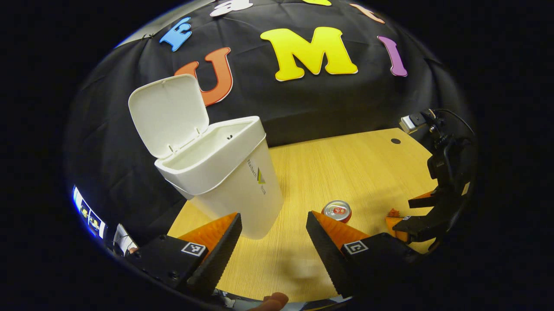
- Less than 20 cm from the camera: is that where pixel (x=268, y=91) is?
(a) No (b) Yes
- a
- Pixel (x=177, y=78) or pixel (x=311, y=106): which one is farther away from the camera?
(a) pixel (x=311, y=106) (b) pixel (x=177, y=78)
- a
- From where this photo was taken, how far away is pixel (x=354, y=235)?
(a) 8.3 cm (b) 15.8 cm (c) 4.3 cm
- a
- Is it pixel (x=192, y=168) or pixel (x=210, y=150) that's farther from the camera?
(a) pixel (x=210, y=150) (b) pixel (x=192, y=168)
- a
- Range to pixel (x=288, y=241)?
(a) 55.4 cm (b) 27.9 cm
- b
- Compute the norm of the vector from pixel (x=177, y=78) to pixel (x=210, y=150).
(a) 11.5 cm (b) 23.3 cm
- b
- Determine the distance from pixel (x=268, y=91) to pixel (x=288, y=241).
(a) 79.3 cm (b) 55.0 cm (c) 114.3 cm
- b
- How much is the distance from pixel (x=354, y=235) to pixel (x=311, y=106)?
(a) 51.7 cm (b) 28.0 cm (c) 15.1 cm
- a
